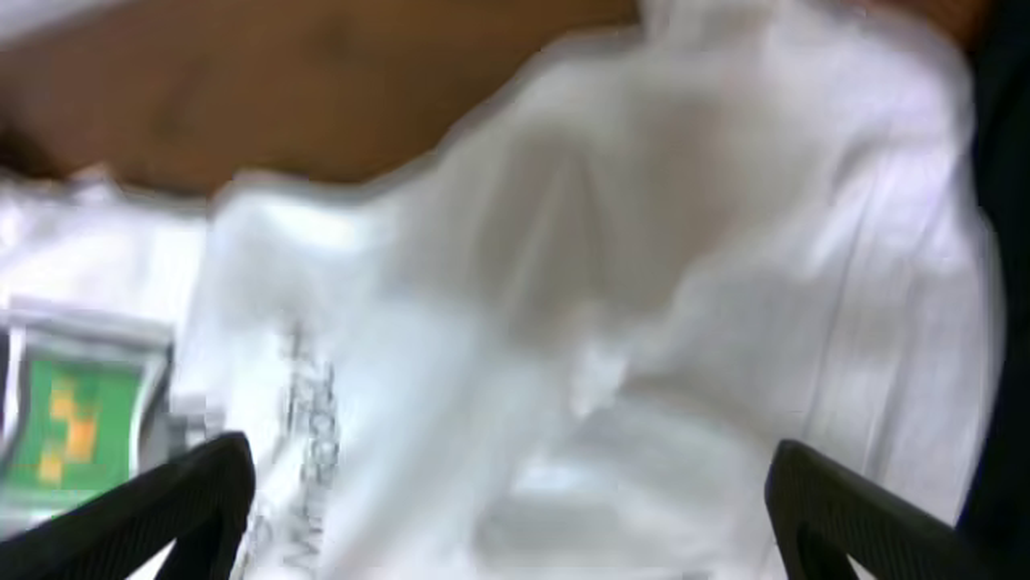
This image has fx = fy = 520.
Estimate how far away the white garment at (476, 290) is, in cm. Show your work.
True span ≈ 32.1 cm
Endpoints: (198, 290), (987, 290)
Span in the image = 987 - 198 = 789 px
Depth = focal length * true span / span in the image = 520 * 32.1 / 789 = 21.2 cm
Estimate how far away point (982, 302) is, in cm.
18.7
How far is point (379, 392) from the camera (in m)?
0.219
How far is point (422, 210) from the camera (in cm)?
23.1
